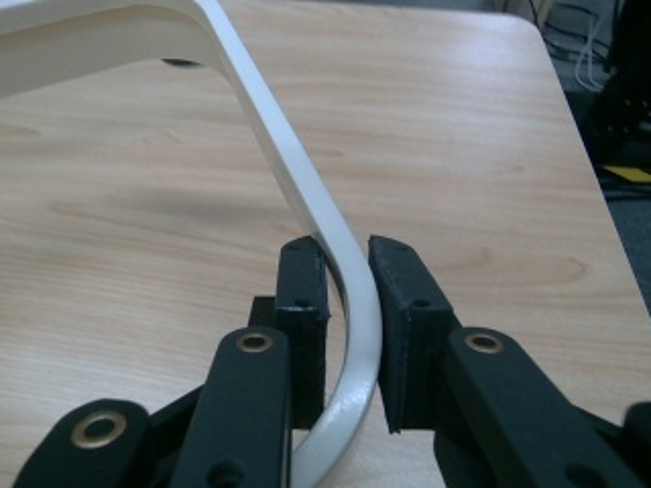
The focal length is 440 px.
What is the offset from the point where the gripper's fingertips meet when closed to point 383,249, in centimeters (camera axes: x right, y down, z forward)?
(1.0, -0.7, -0.9)

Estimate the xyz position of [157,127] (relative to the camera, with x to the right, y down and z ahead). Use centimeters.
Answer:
(-9.9, -6.9, 25.4)

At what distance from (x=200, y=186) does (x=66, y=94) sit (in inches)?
4.98

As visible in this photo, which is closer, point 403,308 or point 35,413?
point 403,308

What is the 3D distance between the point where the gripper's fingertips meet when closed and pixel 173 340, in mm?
94

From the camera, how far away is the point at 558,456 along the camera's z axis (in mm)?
51

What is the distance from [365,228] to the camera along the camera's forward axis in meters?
0.214

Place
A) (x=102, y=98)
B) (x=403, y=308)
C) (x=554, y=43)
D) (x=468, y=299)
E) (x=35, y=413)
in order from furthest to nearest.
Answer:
(x=554, y=43) > (x=102, y=98) > (x=468, y=299) > (x=35, y=413) > (x=403, y=308)

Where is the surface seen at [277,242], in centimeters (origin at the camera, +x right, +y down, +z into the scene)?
(-2.3, 0.0, 20.6)

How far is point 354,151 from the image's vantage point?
0.810ft

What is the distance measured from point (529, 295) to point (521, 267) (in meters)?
0.015

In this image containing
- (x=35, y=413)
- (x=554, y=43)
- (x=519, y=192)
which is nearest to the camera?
(x=35, y=413)

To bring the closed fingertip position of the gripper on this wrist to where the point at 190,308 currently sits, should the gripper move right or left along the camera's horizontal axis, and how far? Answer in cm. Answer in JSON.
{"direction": "left", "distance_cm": 6.1}

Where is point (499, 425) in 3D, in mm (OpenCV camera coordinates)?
(21, 23, 55)

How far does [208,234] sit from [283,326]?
140 millimetres

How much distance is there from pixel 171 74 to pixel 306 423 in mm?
272

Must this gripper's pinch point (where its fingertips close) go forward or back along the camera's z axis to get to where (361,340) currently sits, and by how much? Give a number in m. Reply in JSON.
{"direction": "back", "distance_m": 0.027}

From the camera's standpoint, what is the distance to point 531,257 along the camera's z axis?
0.208m

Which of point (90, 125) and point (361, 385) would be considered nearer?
point (361, 385)

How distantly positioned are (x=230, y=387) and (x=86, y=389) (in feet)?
0.427

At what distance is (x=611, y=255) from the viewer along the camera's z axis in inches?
8.31

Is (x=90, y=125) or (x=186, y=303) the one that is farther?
(x=90, y=125)

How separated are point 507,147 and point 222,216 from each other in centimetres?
16.4

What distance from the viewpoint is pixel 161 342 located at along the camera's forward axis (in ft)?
0.568

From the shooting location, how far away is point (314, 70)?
294mm

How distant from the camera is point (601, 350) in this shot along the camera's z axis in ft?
0.593

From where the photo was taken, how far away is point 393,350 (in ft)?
0.266
